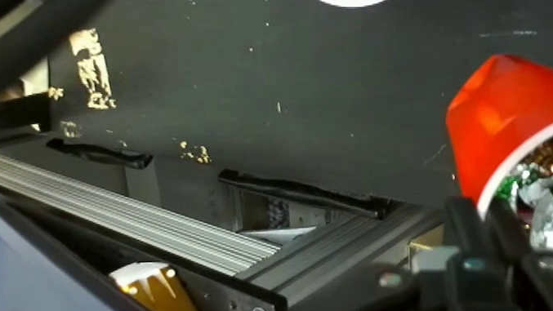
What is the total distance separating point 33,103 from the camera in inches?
27.85

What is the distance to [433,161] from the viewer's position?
0.383 m

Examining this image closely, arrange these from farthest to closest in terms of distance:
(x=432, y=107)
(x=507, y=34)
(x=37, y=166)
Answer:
(x=37, y=166) → (x=432, y=107) → (x=507, y=34)

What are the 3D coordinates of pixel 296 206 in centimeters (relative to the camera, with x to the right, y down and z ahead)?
(1.7, 4.1, 49.1)

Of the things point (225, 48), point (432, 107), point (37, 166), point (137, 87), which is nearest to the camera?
point (432, 107)

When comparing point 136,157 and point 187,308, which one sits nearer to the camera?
point 187,308

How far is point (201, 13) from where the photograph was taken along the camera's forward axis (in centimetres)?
49.6

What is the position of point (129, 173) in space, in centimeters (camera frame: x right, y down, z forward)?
(-14.7, 1.9, 64.3)

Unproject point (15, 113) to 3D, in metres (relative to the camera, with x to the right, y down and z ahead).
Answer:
(-0.279, -0.045, 0.704)

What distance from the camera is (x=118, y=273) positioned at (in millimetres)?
477

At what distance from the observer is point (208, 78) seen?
0.514 metres

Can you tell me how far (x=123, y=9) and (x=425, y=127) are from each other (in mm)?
317

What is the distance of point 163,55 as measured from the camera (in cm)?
54.5

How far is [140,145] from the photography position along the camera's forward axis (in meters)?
0.617

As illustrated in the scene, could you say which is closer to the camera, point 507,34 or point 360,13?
point 507,34

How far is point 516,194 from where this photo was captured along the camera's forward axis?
0.192 metres

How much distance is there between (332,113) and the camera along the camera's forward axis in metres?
0.432

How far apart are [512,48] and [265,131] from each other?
0.217 m

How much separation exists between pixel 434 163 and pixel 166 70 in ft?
0.889

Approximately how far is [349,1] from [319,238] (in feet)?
0.842

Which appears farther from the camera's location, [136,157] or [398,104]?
[136,157]

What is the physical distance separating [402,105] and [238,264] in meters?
0.179

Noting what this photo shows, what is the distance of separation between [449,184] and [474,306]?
289 mm
